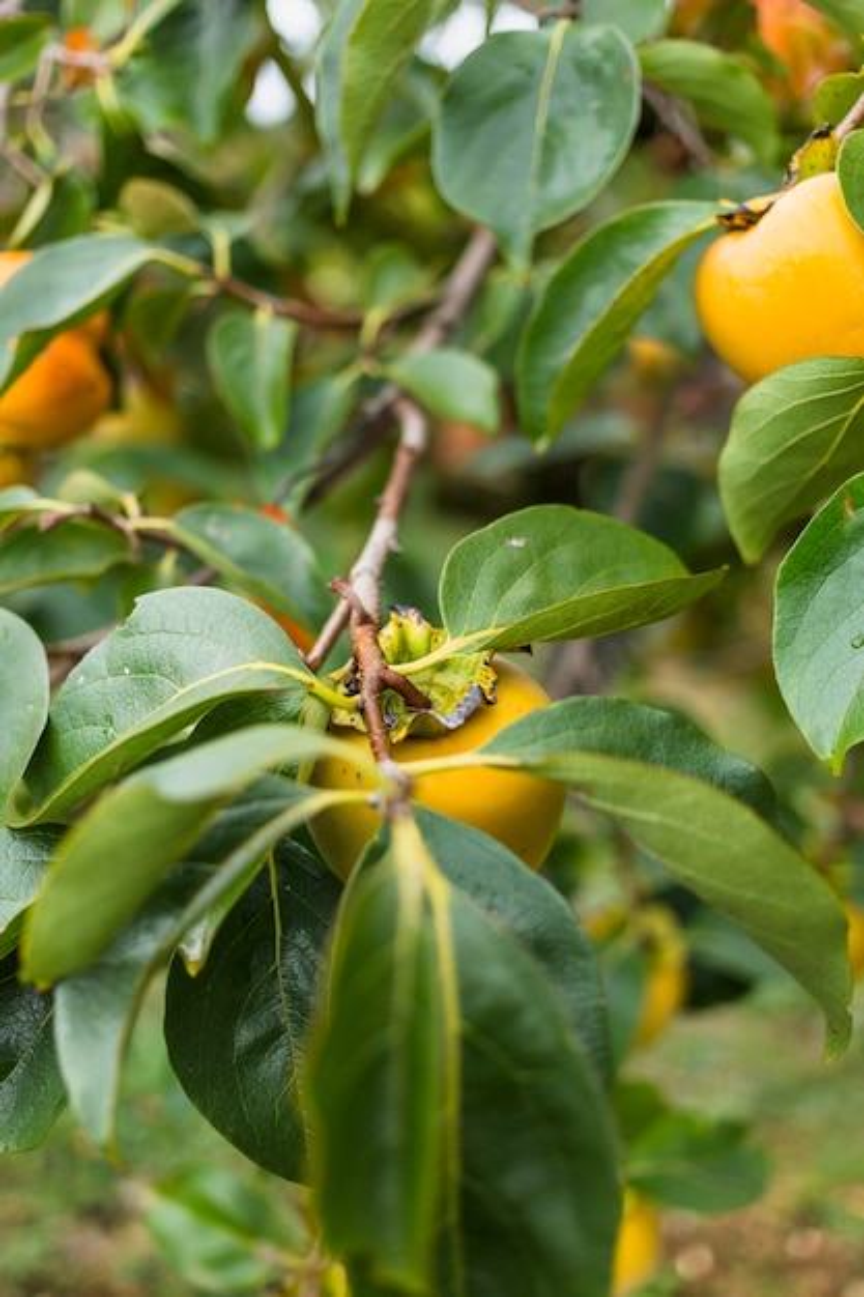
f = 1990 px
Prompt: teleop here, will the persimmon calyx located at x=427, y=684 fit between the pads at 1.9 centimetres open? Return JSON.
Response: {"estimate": false}

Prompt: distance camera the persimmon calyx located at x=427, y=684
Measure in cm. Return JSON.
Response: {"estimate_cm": 53.5}

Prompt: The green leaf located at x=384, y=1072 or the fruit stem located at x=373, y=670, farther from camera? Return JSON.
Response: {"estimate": "fruit stem"}

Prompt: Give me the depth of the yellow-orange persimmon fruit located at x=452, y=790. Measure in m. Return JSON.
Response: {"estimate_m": 0.496}

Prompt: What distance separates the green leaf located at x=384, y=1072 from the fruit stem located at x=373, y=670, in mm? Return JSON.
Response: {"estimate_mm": 140}

